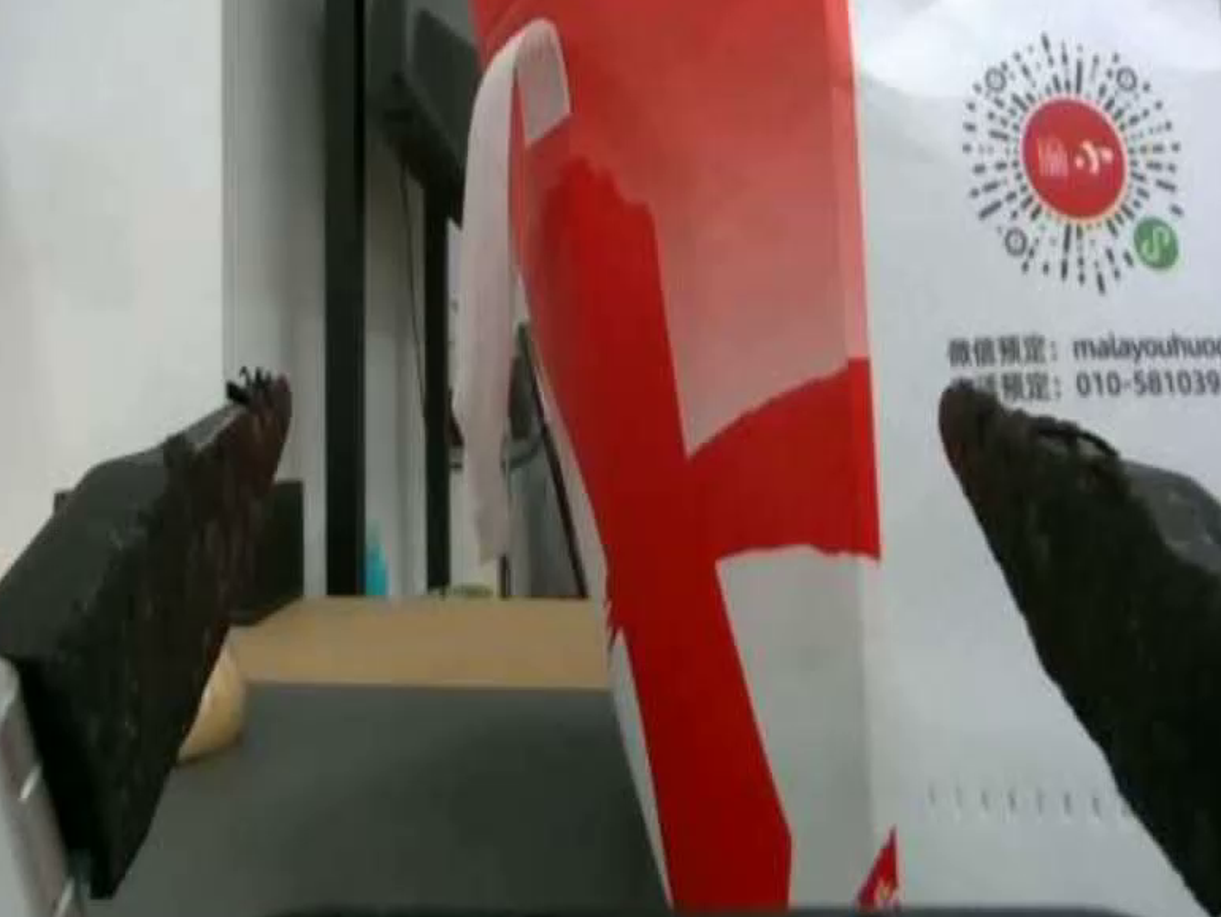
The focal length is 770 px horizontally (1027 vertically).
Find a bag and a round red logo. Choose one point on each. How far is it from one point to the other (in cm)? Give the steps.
Bag: at (858, 121), depth ≈ 17.9 cm
Round red logo: at (1069, 148), depth ≈ 17.3 cm
Offset in the image plane ≈ 4.6 cm
Depth offset = 17.9 - 17.3 = 0.6 cm
Total distance = √(offset in the image plane² + depth offset²) = √(4.6² + 0.6²) = 4.6 cm
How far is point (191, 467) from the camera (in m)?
0.095
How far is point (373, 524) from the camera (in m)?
1.134
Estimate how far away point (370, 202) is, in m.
1.130
